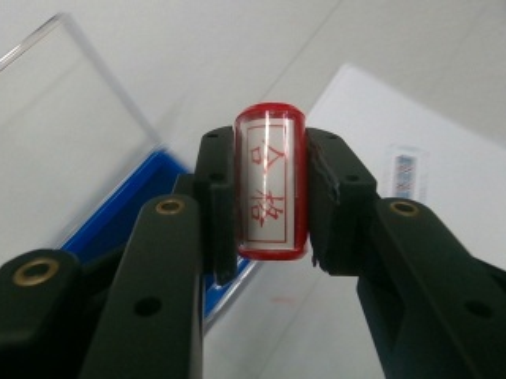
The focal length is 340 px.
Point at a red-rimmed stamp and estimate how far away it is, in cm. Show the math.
Position in the image: (271, 188)
Edges: (271, 103), (271, 259)
Size in pixels = 259 - 103 = 156 px
Real size ≈ 4.6 cm
Depth = focal length * real size / size in pixels = 340 * 4.6 / 156 = 10.0 cm
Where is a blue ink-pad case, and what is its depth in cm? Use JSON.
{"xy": [119, 215], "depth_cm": 18.9}
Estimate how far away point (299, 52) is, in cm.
24.3
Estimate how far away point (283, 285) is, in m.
0.192
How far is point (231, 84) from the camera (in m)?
0.233
